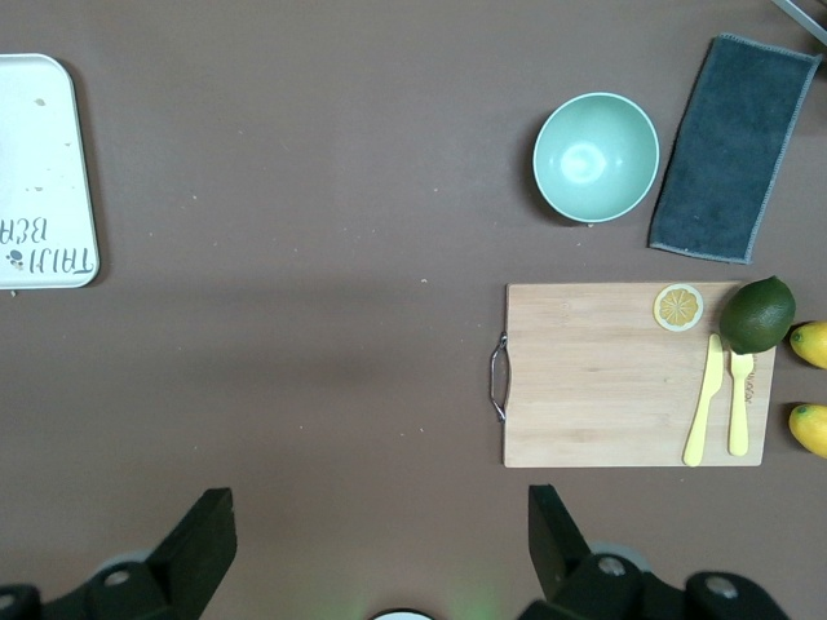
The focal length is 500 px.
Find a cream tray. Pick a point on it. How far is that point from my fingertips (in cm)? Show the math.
Where the fingertips would meet: at (383, 494), depth ~ 16.4 cm
Cream tray: at (39, 169), depth ~ 59.2 cm
Forward = object depth - fingertip depth = 59.2 - 16.4 = 42.8 cm
Right of the fingertips ~ -44.0 cm
Down from the fingertips ~ -23.0 cm
Distance = sqrt(forward**2 + right**2 + down**2) = sqrt(42.8**2 + (-44.0)**2 + (-23.0)**2) = 65.6 cm
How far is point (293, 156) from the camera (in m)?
0.58
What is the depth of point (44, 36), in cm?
56.7
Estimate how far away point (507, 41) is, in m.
0.56
